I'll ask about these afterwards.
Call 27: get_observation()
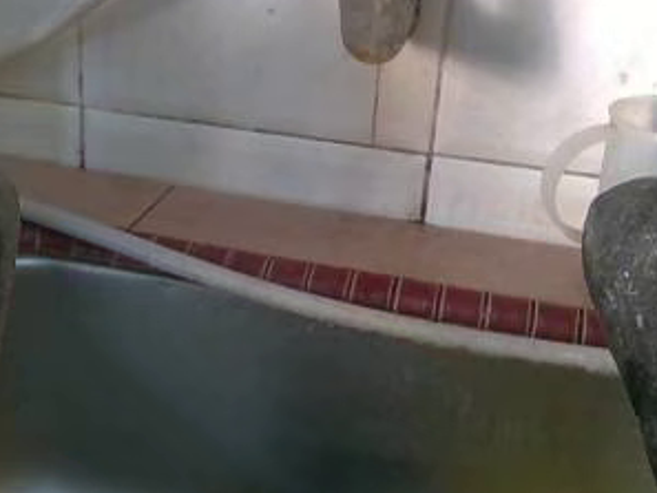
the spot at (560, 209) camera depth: 44.0 cm
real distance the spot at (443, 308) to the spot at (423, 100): 10.7 cm
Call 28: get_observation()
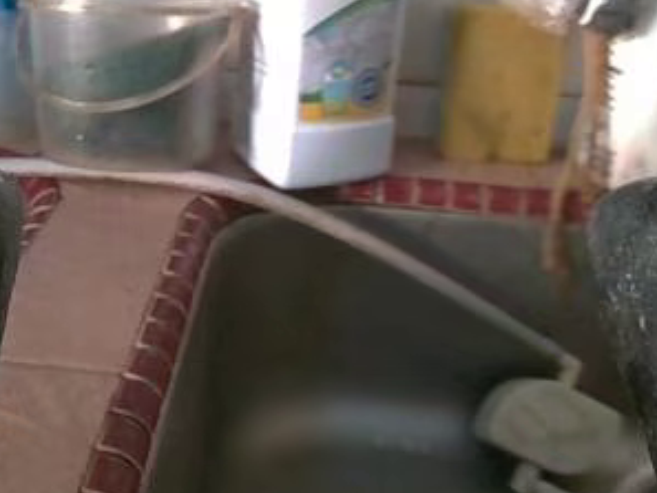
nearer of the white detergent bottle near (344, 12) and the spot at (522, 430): the white detergent bottle near (344, 12)
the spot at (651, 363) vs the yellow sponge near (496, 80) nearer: the spot at (651, 363)
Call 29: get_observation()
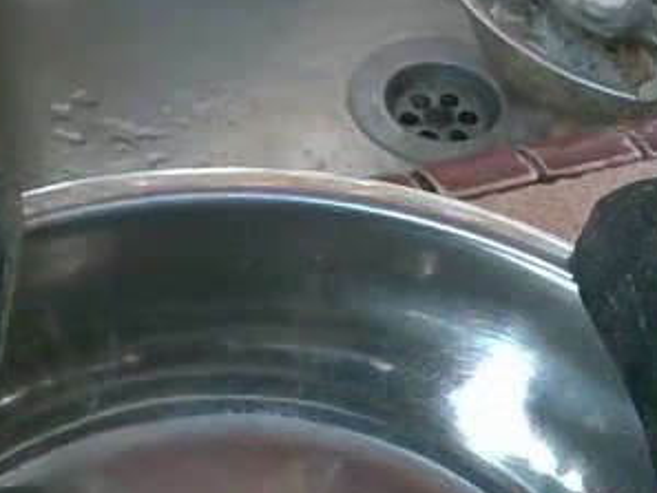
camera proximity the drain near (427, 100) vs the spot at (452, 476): the spot at (452, 476)
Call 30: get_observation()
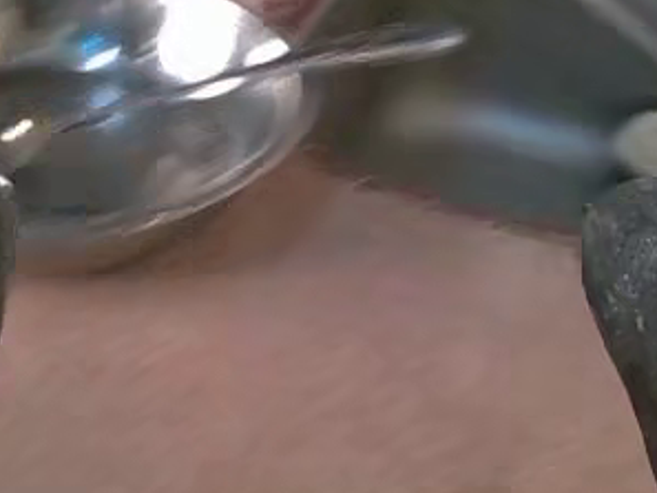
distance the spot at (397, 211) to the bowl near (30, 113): 11.4 cm
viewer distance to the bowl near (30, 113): 26.1 cm
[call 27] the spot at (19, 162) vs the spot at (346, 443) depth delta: 7.1 cm
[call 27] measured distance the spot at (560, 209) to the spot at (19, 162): 28.8 cm
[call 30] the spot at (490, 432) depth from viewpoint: 19.6 cm
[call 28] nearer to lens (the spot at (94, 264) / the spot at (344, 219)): the spot at (94, 264)
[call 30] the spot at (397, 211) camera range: 25.4 cm
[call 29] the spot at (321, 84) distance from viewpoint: 40.1 cm
